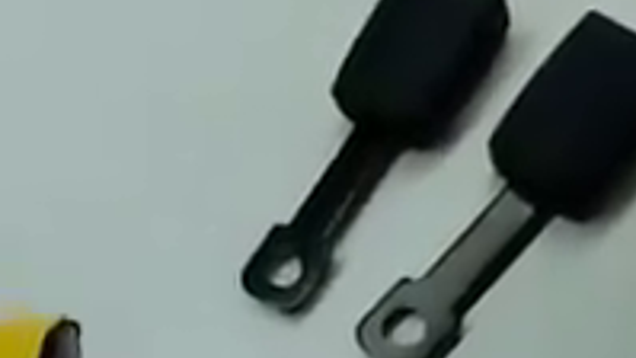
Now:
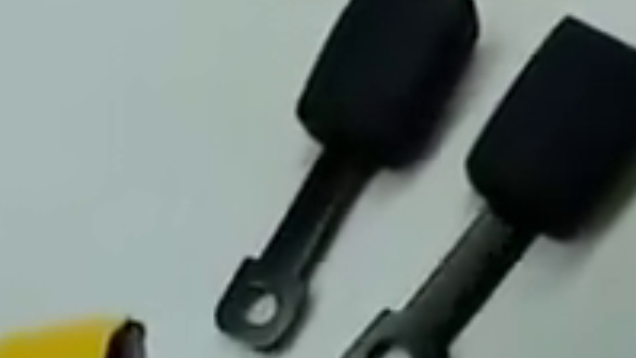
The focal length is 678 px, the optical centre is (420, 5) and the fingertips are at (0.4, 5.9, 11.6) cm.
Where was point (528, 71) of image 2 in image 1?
[552, 61]
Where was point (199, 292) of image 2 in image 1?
[229, 258]
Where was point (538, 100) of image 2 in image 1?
[560, 88]
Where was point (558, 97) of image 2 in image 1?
[579, 86]
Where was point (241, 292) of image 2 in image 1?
[268, 257]
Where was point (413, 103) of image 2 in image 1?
[442, 88]
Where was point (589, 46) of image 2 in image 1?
[611, 39]
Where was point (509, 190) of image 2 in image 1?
[529, 172]
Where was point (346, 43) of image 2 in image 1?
[382, 30]
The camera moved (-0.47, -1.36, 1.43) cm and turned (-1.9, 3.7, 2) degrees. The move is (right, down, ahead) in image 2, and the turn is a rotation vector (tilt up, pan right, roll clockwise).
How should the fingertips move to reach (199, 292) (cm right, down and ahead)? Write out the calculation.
In image 1: (229, 258)
Lens distortion: too large to triangulate
Estimated depth ≈ 22.4 cm
Right of the camera ≈ -8.1 cm
Down from the camera ≈ 10.6 cm
From the fingertips = (right, down, depth) − fingertips = (-8.1, 10.6, 22.4) − (0.4, 5.9, 11.6) = (-8.5, 4.7, 10.8) cm
Would the fingertips close on that exact spot? no
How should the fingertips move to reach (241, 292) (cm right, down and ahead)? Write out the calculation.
In image 1: (268, 257)
Lens distortion: too large to triangulate
Estimated depth ≈ 21.7 cm
Right of the camera ≈ -6.3 cm
Down from the camera ≈ 10.1 cm
From the fingertips = (right, down, depth) − fingertips = (-6.3, 10.1, 21.7) − (0.4, 5.9, 11.6) = (-6.7, 4.2, 10.1) cm
Would the fingertips close on that exact spot? no
